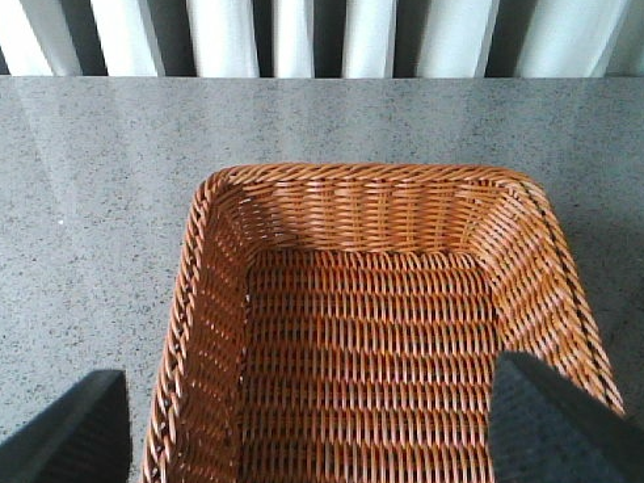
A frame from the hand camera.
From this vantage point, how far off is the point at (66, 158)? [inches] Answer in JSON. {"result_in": 22.2}
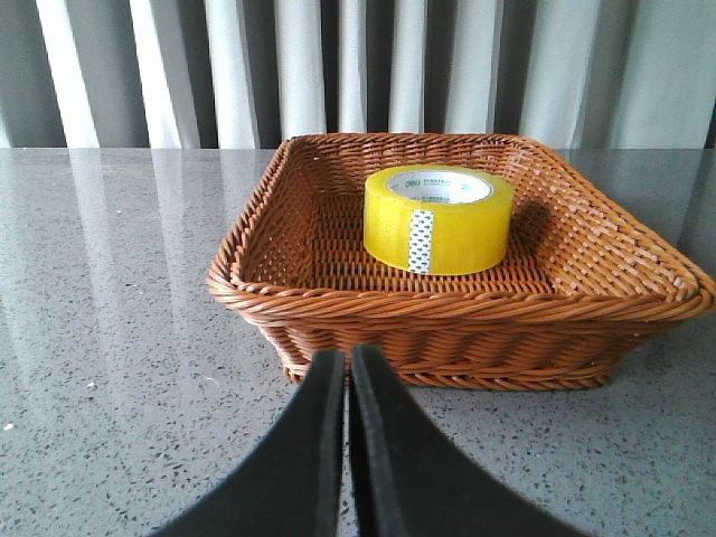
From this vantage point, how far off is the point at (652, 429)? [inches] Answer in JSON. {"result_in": 10.7}
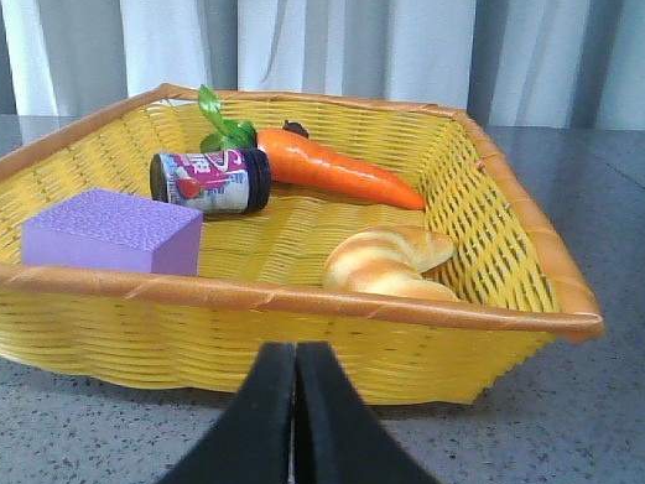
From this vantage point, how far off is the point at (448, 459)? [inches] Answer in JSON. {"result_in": 10.2}
